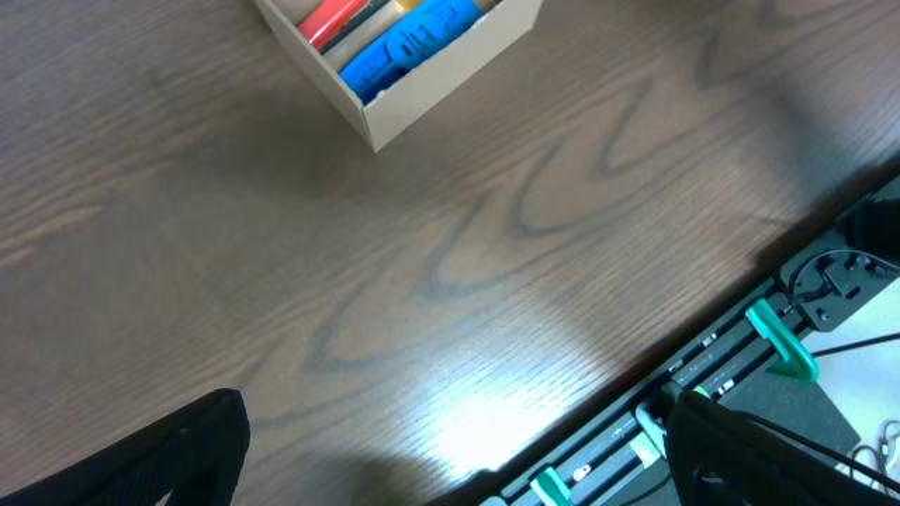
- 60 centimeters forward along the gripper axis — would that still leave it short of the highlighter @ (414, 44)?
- nope
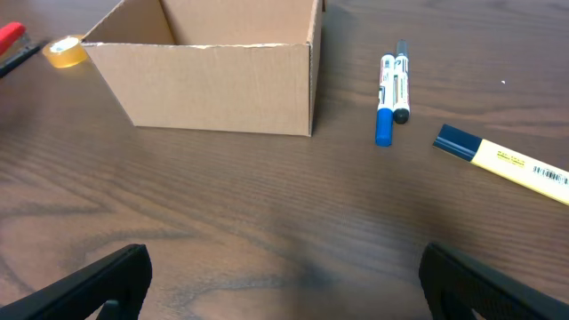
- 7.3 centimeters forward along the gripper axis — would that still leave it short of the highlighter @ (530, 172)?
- yep
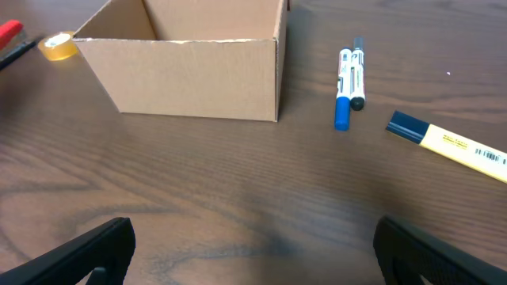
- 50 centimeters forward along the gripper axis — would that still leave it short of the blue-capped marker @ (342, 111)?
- nope
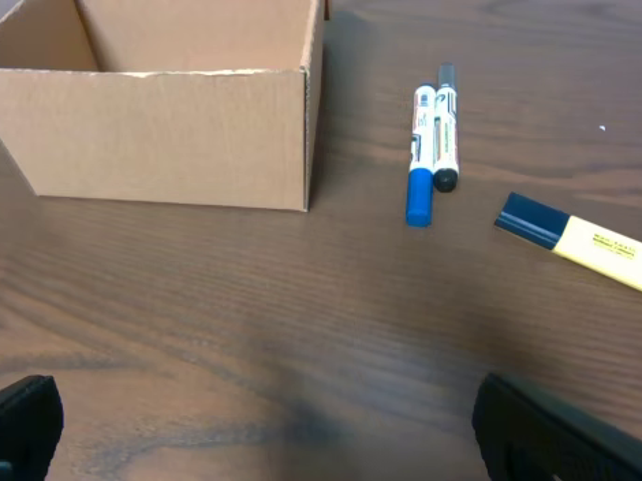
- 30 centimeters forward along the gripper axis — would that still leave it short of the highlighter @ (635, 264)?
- nope
